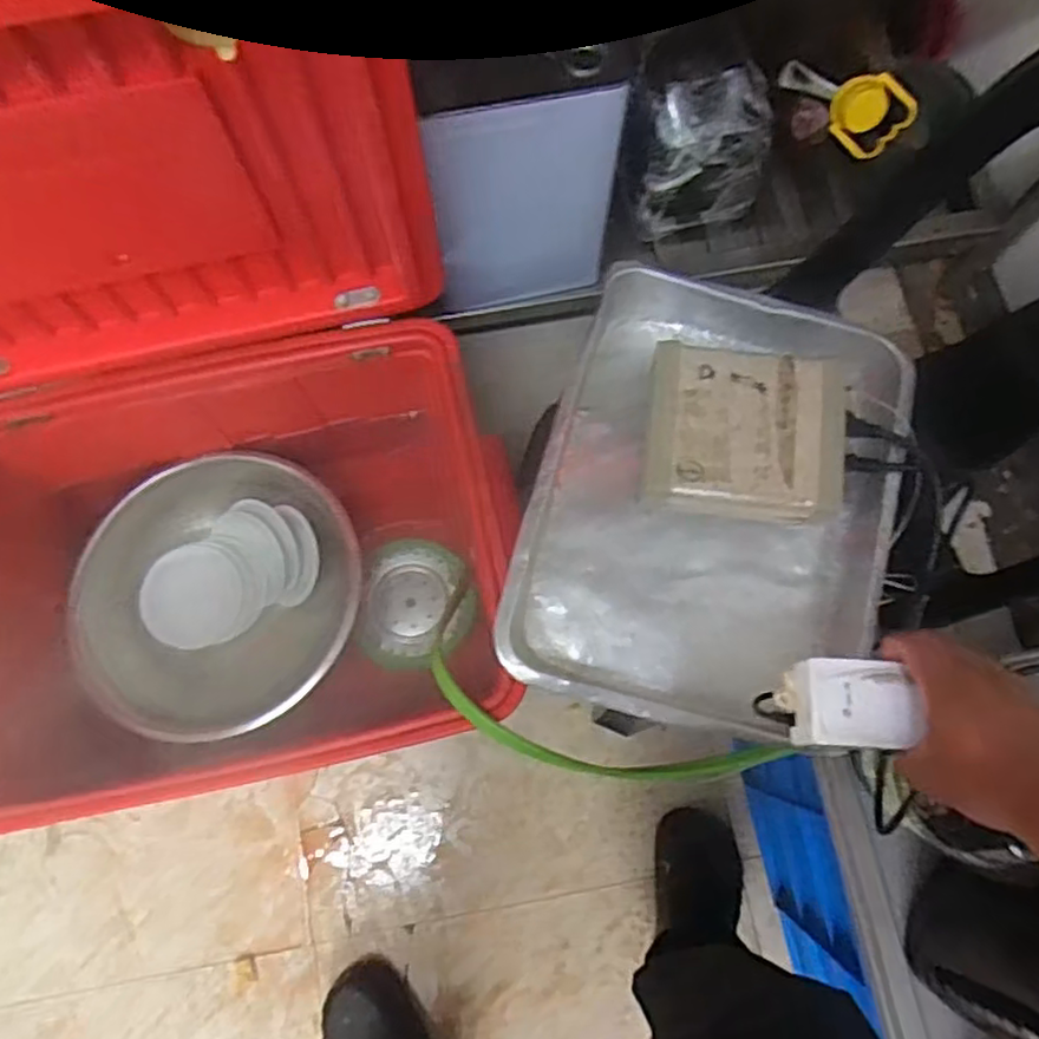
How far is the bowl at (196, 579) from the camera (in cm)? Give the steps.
Edges: (66, 596), (361, 596)
True size ≈ 37.9 cm
Size in the image = 361 − 66 = 295 px
Focal length ≈ 770 px
Distance from the camera = focal length × true size ÷ size in the image = 770 × 37.9 ÷ 295 = 98.9 cm
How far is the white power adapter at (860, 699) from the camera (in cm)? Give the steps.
Edges: (776, 698), (923, 705)
True size ≈ 10.2 cm
Size in the image = √((923 − 776)² + (705 − 698)²) = 147 px
Distance from the camera = focal length × true size ÷ size in the image = 770 × 10.2 ÷ 147 = 53.4 cm
